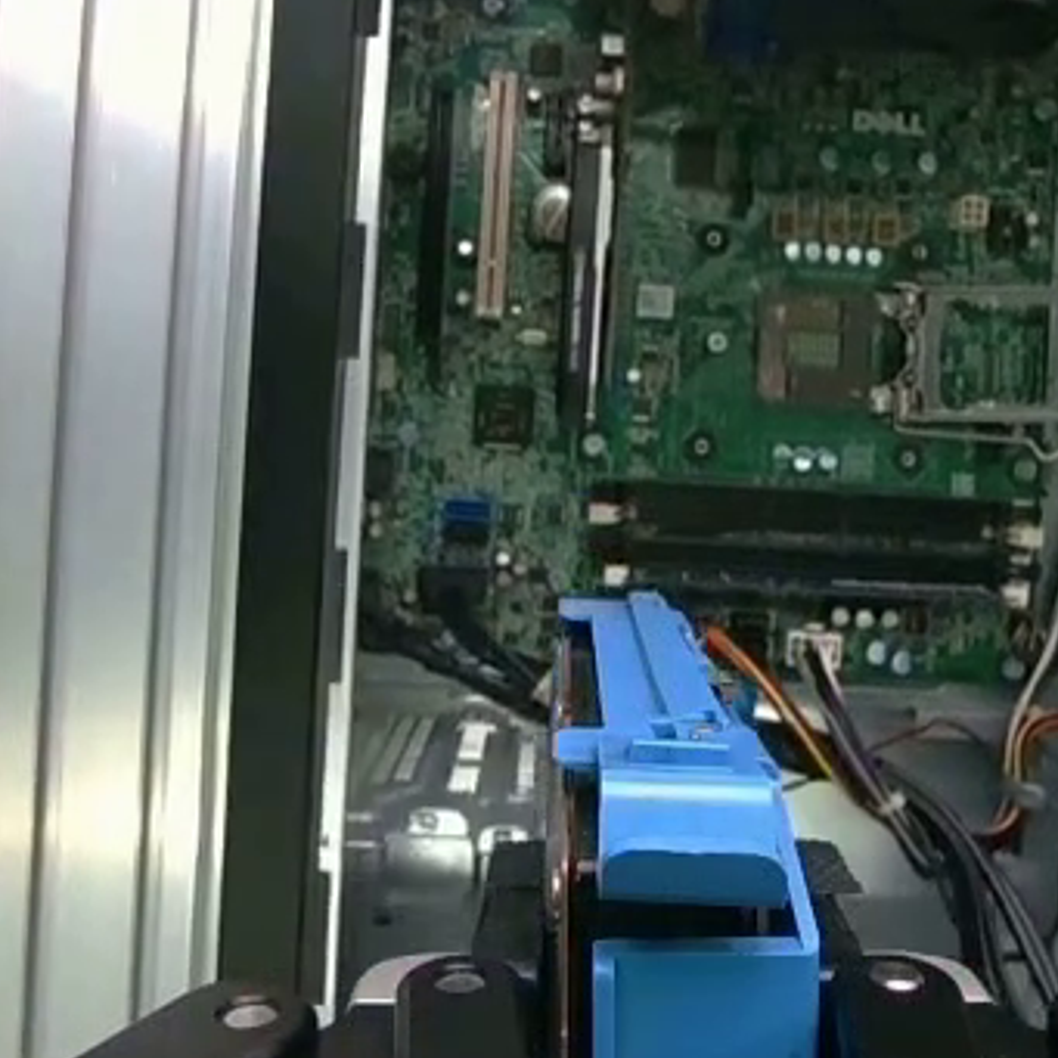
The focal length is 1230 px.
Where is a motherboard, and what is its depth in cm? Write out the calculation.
Pixel: (730, 330)
Edges: (703, 618), (754, 62)
Size in pixels = √((754 - 703)² + (618 - 62)²) = 558 px
Actual size ≈ 20.2 cm
Depth = focal length · actual size / size in pixels = 1230 · 20.2 / 558 = 44.5 cm
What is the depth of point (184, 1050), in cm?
10.3
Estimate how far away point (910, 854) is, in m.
0.387
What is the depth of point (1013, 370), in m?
0.448
